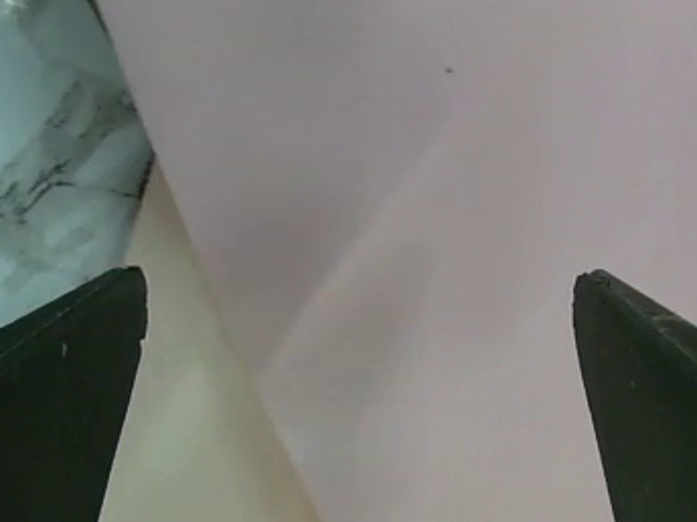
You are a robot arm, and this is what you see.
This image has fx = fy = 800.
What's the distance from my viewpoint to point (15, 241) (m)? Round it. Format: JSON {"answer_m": 0.21}
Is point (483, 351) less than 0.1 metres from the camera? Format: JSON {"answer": false}
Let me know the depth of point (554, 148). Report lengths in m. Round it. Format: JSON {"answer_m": 0.23}
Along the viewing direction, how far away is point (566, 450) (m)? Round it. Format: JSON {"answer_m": 0.29}
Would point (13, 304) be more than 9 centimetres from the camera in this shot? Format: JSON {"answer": true}
